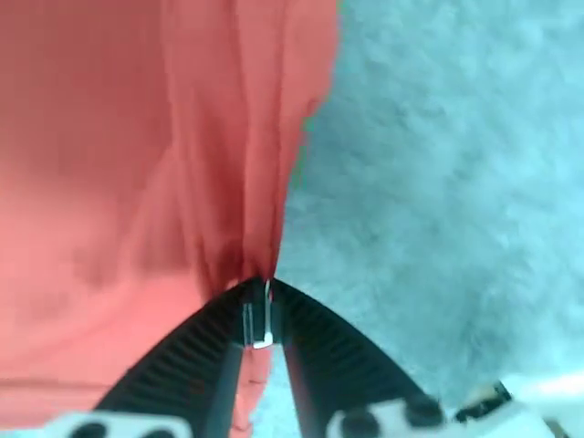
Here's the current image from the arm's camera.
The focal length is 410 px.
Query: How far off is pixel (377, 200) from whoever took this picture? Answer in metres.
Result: 0.139 metres or so.
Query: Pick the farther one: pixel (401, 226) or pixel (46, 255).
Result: Pixel (401, 226).
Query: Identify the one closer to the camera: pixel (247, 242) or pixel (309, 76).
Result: It looks like pixel (309, 76) is nearer.
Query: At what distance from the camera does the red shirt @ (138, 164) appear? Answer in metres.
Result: Around 0.113 metres.
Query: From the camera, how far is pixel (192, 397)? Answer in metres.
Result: It's roughly 0.083 metres from the lens.
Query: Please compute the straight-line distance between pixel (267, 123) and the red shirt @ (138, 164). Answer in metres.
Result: It's about 0.037 metres.
